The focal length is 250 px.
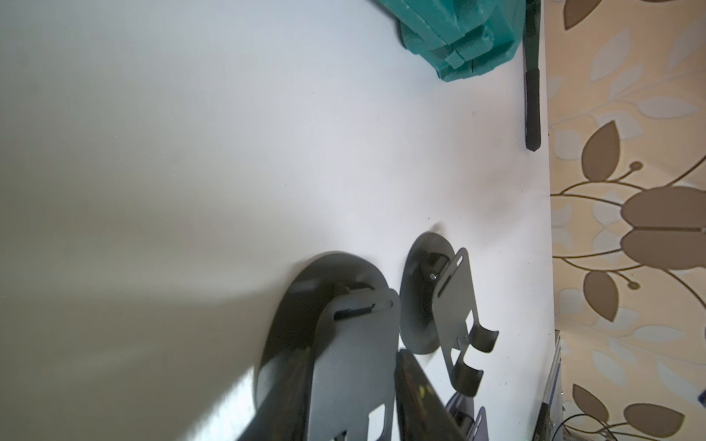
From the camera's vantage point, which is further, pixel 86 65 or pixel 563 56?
pixel 563 56

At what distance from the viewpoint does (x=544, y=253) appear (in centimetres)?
48.0

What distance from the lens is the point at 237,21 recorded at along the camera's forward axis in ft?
0.30

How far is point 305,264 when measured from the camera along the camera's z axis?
0.376 ft

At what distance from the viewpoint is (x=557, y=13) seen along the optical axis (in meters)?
0.51

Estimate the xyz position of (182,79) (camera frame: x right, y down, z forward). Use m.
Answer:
(-0.054, -0.042, 0.080)

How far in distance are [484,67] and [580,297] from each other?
67.4 centimetres

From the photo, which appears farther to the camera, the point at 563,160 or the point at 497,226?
the point at 563,160

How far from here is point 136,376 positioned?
77 millimetres

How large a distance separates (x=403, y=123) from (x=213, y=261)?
130mm

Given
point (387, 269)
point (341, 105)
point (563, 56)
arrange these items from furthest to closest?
1. point (563, 56)
2. point (387, 269)
3. point (341, 105)

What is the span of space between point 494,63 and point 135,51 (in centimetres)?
19.0

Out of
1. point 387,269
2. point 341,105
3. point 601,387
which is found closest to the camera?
point 341,105

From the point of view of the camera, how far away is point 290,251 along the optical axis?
109 millimetres

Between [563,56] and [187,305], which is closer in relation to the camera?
[187,305]

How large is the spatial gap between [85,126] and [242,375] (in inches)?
3.54

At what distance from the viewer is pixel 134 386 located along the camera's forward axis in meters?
0.08

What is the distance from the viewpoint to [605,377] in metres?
0.60

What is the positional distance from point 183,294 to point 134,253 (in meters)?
0.02

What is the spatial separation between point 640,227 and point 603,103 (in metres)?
0.24

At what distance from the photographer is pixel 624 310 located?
1.793 ft

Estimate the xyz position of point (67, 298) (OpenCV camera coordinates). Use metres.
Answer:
(-0.074, 0.019, 0.066)

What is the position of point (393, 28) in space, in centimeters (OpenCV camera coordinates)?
(2.5, -10.9, 15.3)
